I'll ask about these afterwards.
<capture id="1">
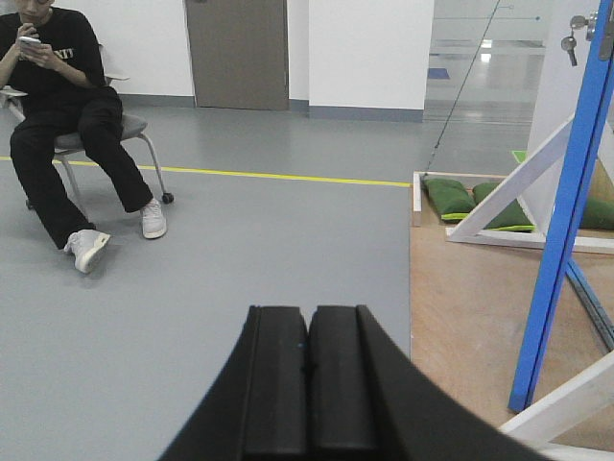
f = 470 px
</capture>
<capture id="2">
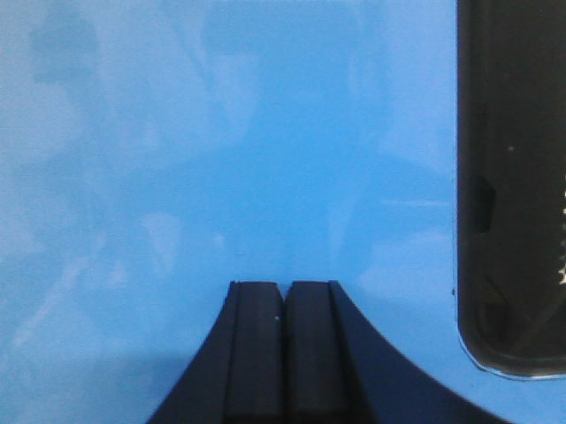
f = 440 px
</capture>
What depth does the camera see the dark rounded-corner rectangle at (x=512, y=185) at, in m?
0.12
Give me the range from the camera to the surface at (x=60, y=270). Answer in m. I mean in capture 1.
1.91
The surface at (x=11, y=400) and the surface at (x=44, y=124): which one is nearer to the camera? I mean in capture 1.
surface at (x=11, y=400)
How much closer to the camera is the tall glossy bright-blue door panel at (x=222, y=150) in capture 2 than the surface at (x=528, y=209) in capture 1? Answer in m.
2.16
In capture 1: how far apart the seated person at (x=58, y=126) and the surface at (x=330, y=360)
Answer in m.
2.30
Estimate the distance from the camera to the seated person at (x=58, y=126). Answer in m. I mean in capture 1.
2.08
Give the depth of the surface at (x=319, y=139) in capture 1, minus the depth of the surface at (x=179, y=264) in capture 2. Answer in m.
3.43
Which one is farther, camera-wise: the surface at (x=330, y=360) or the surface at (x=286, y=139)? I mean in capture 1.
surface at (x=286, y=139)
